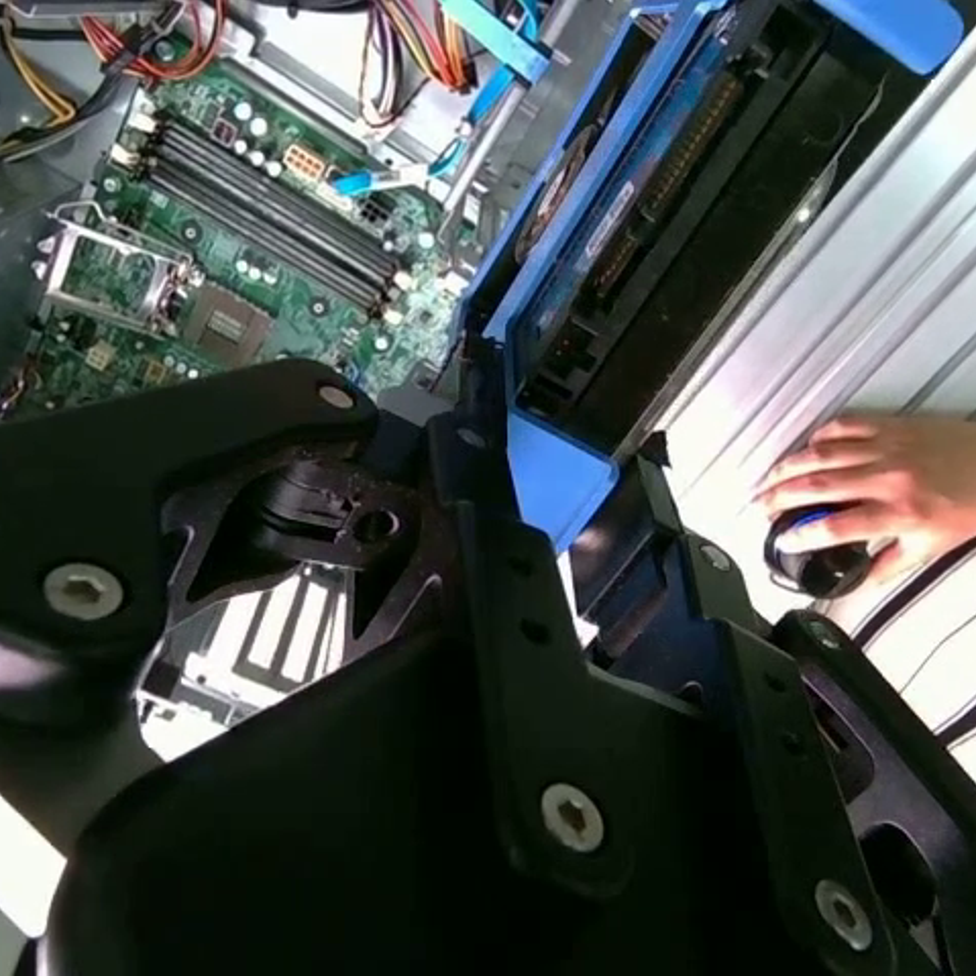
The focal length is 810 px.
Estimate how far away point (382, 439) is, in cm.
11.4
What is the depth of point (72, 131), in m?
0.39
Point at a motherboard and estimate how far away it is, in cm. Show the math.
Pixel: (210, 253)
Edges: (48, 239), (436, 221)
Size in pixels = sqrt((436 - 48)^2 + (239 - 221)^2) = 388 px
True size ≈ 19.3 cm
Distance from the camera = focal length * true size / size in pixels = 810 * 19.3 / 388 = 40.3 cm
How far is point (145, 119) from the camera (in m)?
0.37
